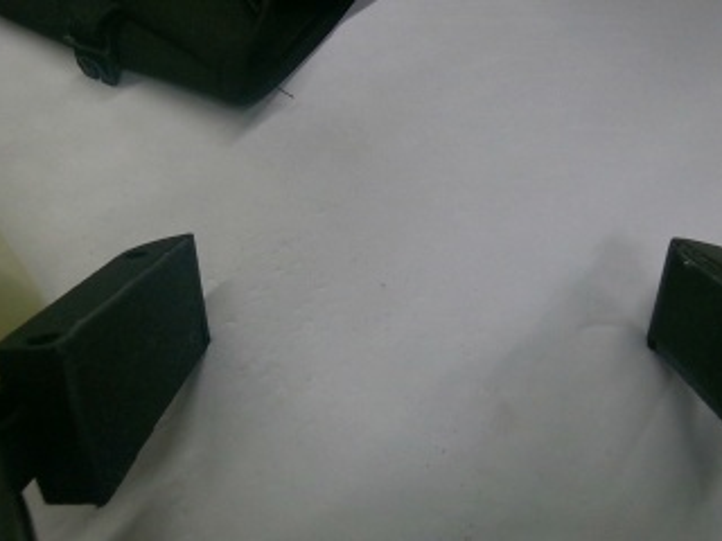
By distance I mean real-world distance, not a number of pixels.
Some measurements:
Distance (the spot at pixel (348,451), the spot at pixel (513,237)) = 2 inches
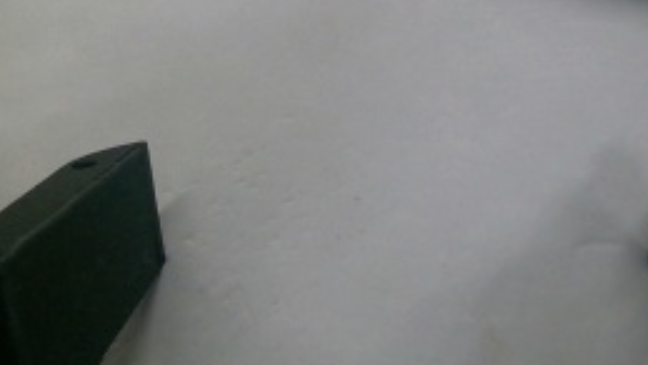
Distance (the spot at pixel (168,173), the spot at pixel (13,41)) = 2 inches
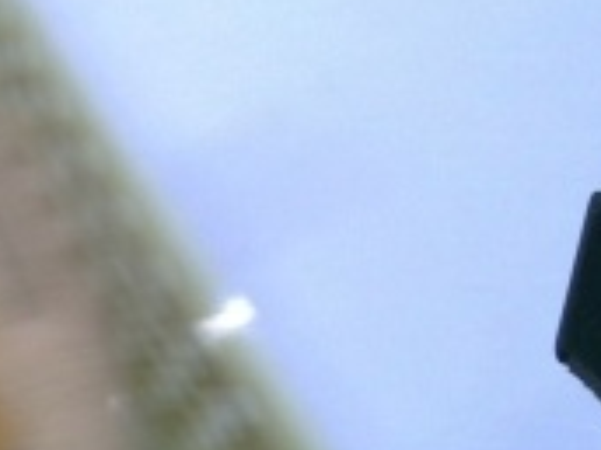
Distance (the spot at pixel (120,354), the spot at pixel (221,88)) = 4 inches
